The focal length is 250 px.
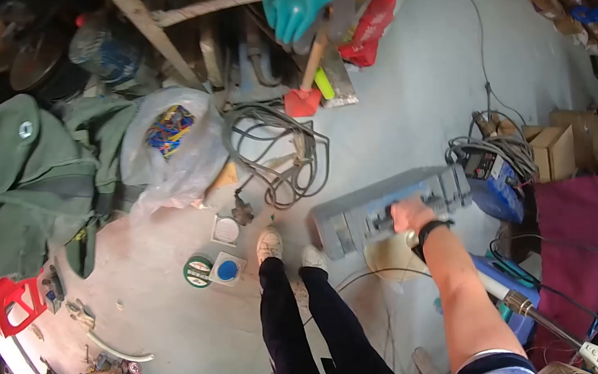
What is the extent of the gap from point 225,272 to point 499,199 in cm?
109.3

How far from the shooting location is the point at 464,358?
166 mm

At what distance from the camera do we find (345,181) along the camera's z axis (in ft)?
2.90

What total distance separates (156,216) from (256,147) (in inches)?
16.64

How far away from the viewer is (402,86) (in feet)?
2.87

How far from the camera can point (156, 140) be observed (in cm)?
56.2

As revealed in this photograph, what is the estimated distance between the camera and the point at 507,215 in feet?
2.67

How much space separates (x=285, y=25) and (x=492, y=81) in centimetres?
122.1

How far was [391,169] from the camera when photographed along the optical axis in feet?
3.00

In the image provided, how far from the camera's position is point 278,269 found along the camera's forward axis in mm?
785

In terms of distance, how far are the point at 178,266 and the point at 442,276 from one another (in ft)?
2.82

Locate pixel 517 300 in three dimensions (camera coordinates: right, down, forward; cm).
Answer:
(52.4, 27.0, 38.8)

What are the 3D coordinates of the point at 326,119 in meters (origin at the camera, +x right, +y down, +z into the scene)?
(0.092, -0.234, 0.842)

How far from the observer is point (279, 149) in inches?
32.70

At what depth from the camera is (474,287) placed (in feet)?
0.76

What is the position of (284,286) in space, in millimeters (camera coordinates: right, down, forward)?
(-50, 305, 732)

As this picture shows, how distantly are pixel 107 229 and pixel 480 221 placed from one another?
5.510ft

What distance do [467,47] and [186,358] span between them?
2.04m
